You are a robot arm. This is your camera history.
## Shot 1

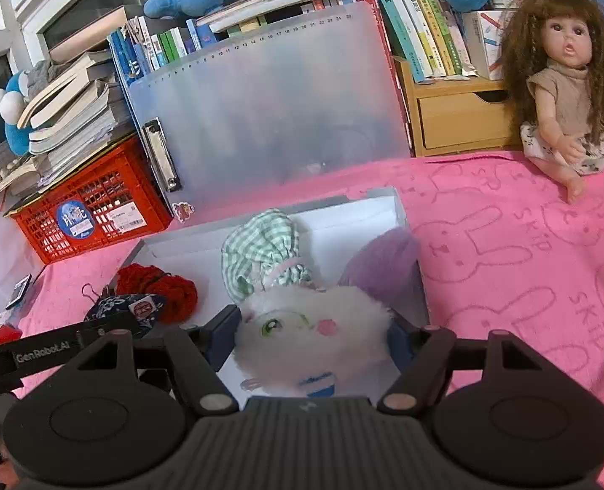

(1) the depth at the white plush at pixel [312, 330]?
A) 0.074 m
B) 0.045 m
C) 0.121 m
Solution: C)
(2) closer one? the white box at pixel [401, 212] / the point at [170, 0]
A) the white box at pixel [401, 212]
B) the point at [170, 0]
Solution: A)
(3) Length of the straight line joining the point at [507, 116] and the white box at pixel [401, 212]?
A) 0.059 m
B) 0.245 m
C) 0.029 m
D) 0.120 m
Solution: B)
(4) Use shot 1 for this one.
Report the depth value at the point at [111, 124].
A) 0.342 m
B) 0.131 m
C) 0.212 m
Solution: A)
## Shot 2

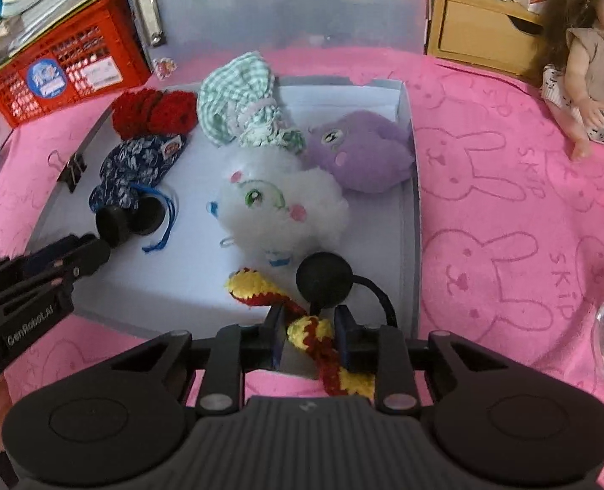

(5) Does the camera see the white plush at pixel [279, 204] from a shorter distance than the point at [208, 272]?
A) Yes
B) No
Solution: A)
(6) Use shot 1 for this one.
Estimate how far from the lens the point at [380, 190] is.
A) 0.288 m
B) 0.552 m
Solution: A)
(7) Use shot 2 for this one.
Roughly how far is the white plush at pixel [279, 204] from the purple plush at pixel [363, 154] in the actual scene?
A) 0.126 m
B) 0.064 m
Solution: B)
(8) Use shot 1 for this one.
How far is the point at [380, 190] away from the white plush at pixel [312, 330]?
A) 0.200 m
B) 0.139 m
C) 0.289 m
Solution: A)
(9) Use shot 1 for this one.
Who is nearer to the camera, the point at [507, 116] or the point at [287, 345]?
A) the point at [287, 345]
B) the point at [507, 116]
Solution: A)
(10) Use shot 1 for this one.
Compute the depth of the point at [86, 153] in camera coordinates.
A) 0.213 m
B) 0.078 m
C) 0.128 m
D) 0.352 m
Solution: D)
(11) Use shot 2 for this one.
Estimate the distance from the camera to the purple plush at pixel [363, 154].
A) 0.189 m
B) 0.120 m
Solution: A)
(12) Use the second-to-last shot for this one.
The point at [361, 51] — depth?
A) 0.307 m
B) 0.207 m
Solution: A)
